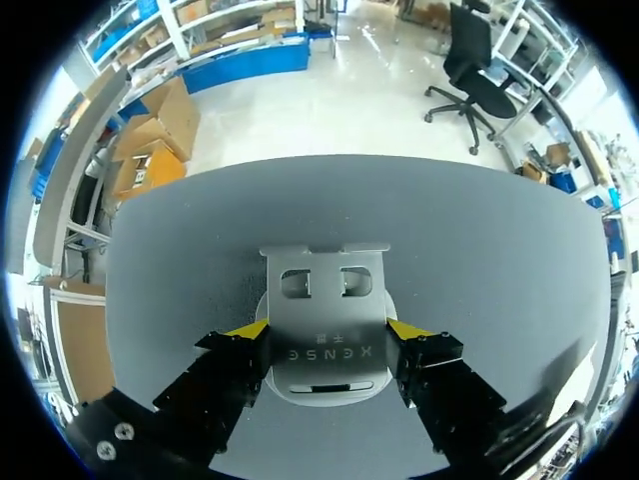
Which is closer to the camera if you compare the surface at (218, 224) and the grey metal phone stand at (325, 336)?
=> grey metal phone stand at (325, 336)
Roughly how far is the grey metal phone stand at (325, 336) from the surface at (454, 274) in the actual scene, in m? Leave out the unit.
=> 0.128
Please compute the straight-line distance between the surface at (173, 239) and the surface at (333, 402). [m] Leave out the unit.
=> 0.186
